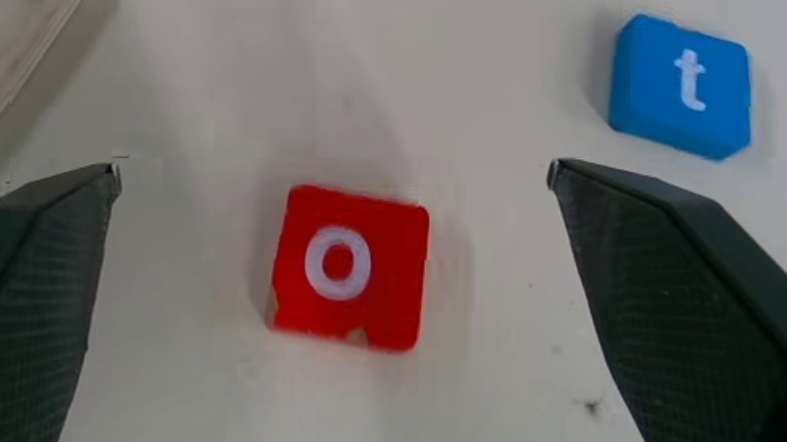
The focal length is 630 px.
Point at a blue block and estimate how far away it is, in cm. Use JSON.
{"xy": [679, 88], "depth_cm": 16.0}
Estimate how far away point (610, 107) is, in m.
0.164
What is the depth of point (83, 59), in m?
0.160
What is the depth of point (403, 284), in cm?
13.6
